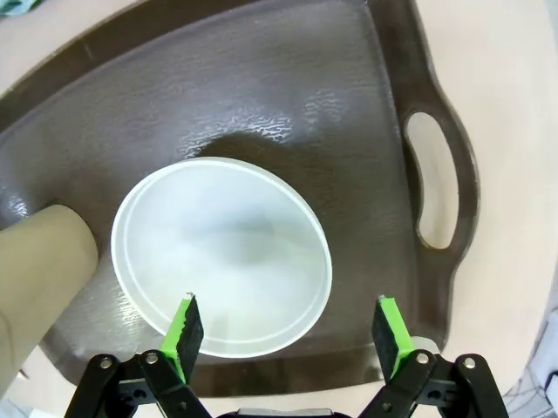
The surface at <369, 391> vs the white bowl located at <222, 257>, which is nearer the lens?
the white bowl located at <222, 257>
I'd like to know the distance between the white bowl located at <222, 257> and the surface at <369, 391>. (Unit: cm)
19.8 cm
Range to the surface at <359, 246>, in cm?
20.0 cm
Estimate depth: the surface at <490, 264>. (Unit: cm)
20.2 cm
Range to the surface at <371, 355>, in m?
0.227 m
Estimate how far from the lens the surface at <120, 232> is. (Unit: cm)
15.0 cm
